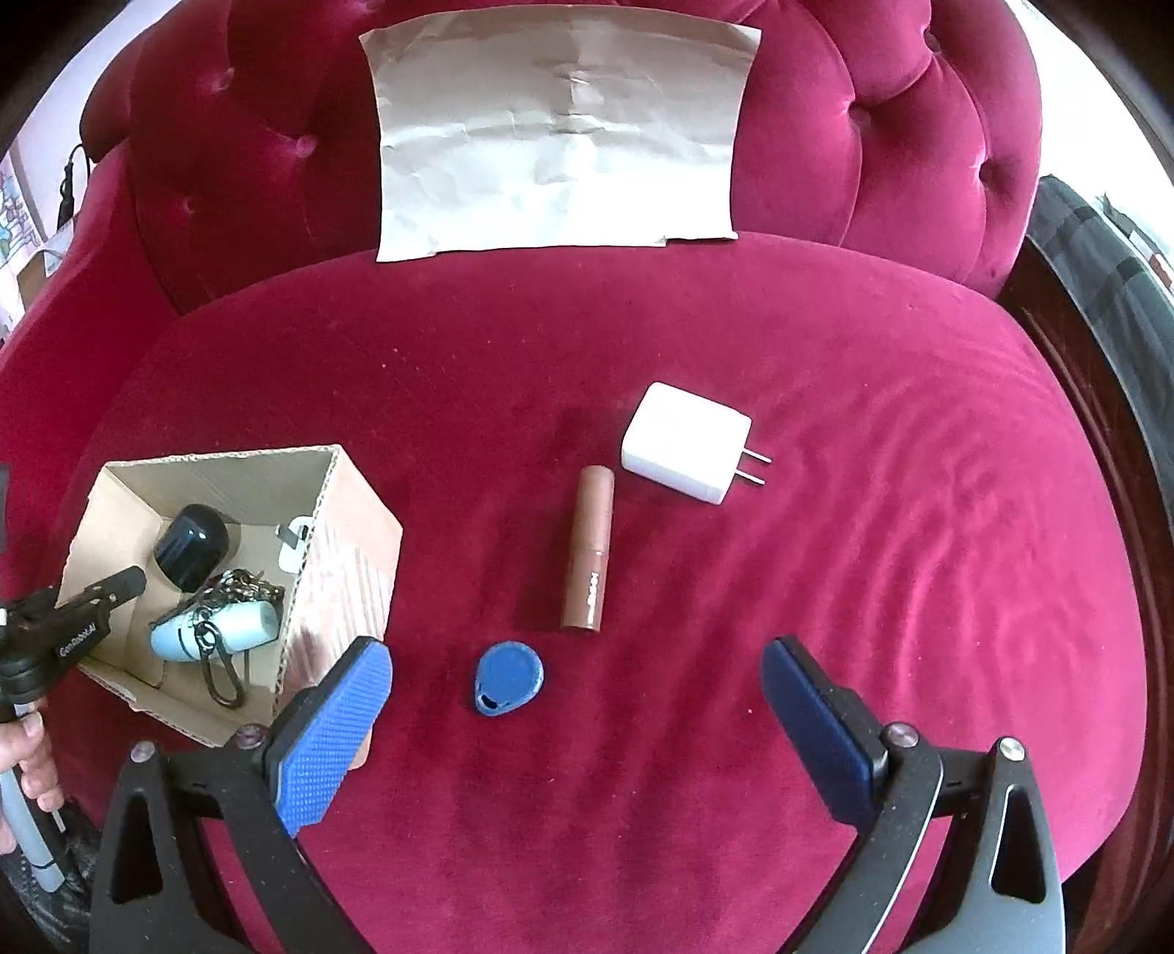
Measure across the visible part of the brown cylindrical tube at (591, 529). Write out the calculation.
Physical size ~ 7.1 cm
Edge pixels: (580, 628), (599, 466)
Size in the image = sqrt((599 - 580)**2 + (628 - 466)**2) = 163 px
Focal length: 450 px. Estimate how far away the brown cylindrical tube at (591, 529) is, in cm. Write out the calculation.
Distance = focal length * physical size / size in the image = 450 * 7.1 / 163 = 19.6 cm
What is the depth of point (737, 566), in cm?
19.3
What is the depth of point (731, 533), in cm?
20.0
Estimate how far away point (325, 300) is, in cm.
30.9
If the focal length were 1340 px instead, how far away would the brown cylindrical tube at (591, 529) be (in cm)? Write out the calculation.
Distance = focal length * physical size / size in the image = 1340 * 7.1 / 163 = 58.4 cm
